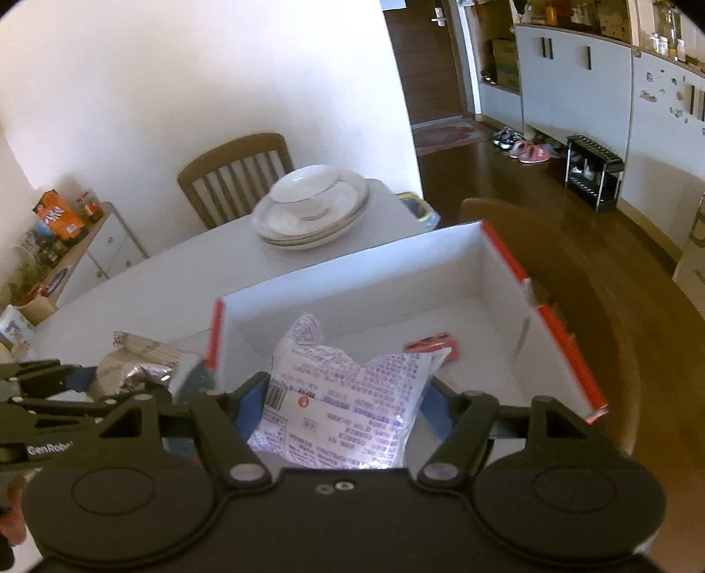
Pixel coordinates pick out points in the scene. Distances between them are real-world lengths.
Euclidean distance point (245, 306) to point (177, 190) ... 104cm
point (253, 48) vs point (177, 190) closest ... point (253, 48)
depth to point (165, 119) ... 87cm
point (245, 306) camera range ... 31cm
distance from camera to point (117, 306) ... 54cm
